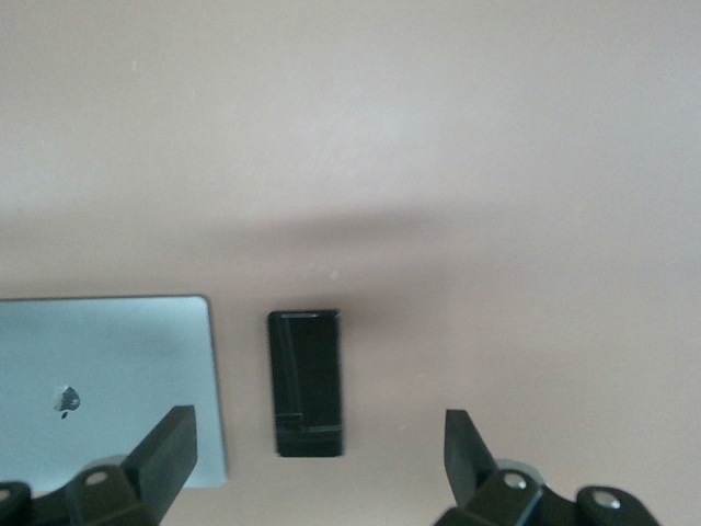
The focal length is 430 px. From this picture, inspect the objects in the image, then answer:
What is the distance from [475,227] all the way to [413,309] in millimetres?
100

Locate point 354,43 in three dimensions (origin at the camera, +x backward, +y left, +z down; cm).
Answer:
(-37.3, -0.1, -19.6)

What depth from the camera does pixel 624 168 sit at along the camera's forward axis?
392 millimetres

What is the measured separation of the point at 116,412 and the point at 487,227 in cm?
42.4

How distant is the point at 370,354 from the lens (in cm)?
43.1

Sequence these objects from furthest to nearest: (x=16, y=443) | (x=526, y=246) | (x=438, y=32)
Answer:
(x=16, y=443)
(x=526, y=246)
(x=438, y=32)

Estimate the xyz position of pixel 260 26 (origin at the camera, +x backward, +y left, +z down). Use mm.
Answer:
(-371, 82, -210)

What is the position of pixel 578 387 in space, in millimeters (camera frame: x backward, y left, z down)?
(-435, -233, 127)

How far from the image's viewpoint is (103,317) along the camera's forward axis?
42.0 cm

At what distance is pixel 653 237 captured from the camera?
40.4 cm

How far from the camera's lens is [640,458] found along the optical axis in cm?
45.0

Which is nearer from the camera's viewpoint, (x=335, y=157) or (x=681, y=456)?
(x=335, y=157)

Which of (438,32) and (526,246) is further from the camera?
(526,246)

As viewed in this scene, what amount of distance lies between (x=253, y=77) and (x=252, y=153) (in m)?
0.067

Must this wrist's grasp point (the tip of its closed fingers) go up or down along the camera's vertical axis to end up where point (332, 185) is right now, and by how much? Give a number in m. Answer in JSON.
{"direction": "up", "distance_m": 0.134}

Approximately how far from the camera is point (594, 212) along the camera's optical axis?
0.400 metres

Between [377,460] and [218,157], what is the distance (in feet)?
1.153

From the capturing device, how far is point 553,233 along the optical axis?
404 mm

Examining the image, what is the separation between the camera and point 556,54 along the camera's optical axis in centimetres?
37.3

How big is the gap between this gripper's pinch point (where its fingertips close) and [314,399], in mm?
282

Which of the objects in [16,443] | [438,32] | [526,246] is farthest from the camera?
[16,443]

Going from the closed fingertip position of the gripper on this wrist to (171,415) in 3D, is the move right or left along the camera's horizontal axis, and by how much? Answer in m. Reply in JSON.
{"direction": "left", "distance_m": 0.049}

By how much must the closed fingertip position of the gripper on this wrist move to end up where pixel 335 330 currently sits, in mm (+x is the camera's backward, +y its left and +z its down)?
(-254, 7, 5)

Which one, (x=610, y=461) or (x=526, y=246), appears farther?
(x=610, y=461)

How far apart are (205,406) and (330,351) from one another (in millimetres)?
144

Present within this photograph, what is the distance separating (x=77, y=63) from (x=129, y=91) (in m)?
0.051

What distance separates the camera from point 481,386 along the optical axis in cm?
43.6
